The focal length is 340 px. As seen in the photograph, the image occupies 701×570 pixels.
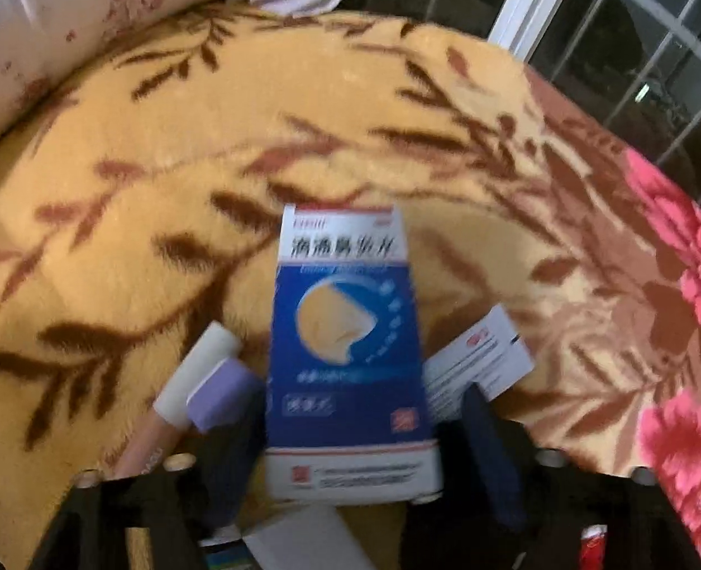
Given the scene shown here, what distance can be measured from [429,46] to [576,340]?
12.80 inches

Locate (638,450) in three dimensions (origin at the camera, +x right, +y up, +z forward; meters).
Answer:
(0.188, -0.105, 0.145)

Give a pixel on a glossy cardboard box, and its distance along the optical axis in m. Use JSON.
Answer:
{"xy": [347, 345], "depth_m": 0.110}

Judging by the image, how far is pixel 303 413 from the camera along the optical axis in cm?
9.8

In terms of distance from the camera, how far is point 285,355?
4.26 inches

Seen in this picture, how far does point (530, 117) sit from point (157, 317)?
0.354 metres

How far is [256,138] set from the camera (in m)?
0.200

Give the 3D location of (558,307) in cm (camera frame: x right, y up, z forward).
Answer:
(12.7, -1.2, 18.2)

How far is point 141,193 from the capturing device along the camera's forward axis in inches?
6.49

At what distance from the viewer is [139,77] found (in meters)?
0.216

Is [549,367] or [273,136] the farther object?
[273,136]

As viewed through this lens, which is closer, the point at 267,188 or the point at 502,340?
the point at 502,340

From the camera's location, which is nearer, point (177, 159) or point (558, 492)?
point (558, 492)

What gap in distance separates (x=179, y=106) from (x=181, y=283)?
15.5cm

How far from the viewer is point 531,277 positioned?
188 millimetres

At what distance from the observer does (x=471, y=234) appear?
19.3cm

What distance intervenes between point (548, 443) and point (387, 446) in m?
0.110

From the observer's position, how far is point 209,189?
174mm
